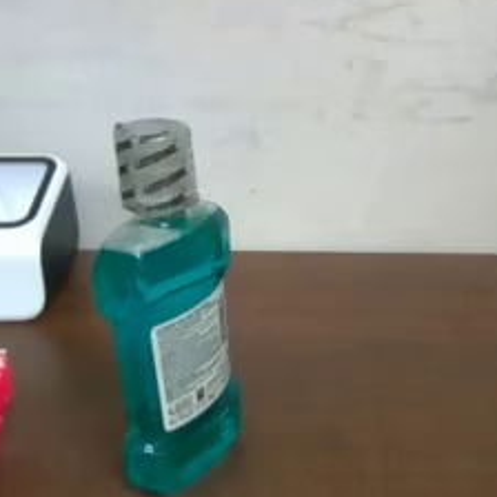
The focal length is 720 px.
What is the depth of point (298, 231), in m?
0.63
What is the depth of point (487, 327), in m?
0.52
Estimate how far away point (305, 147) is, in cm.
59.0
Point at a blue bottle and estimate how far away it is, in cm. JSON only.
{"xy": [163, 258], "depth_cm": 30.1}
